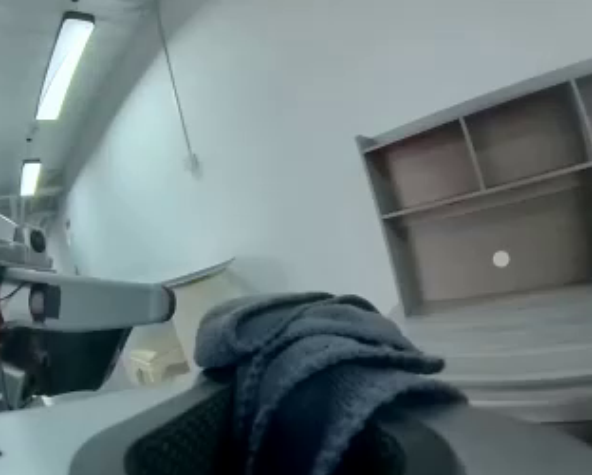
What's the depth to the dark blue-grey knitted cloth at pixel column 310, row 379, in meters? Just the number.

0.081

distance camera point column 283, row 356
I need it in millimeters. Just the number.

90

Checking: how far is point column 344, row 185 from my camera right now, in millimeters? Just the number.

1101

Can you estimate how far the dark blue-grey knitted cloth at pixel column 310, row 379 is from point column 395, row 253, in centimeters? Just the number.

91.6

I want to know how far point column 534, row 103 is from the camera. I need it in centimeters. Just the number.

66.6

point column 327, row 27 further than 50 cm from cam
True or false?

True

